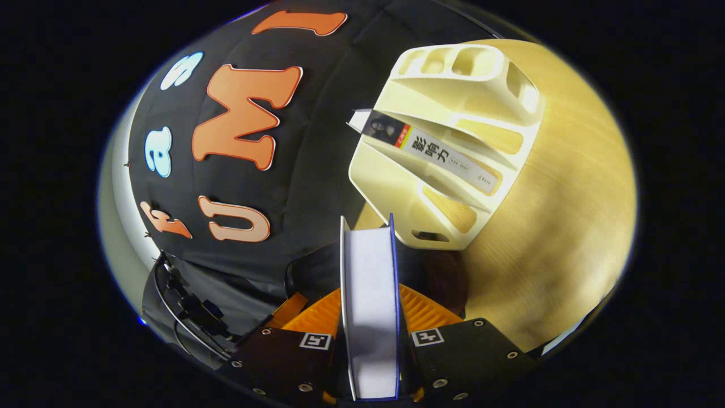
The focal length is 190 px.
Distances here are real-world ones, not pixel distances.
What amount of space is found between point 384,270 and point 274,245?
0.670 metres

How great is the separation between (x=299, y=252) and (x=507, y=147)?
77.0 cm

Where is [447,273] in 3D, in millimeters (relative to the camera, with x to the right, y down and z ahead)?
(117, 102, 220)

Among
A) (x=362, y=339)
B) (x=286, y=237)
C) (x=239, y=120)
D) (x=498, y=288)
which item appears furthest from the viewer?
(x=286, y=237)

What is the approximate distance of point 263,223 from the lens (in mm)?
599

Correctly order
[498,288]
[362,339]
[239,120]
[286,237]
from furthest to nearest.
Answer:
[286,237], [239,120], [498,288], [362,339]

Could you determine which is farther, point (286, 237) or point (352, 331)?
point (286, 237)

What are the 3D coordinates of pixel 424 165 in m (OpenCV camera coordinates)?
(0.139, -0.112, 0.390)

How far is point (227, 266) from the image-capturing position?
2.006ft

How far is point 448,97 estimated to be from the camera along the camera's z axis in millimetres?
257

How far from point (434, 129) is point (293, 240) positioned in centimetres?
63.9

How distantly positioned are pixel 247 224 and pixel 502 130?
0.794m

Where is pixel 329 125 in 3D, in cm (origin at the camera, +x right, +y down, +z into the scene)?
(-9.7, -27.1, 46.7)

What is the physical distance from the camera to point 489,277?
213mm

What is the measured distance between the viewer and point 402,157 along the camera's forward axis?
1.222 ft

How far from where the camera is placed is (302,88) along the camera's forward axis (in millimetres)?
362

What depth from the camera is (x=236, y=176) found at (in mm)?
459

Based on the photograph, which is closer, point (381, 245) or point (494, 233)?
point (381, 245)

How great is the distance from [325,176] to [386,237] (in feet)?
1.660

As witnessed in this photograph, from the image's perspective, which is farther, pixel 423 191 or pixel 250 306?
pixel 250 306

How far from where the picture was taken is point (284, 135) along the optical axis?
436mm

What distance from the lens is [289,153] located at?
479mm

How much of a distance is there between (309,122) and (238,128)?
0.208m
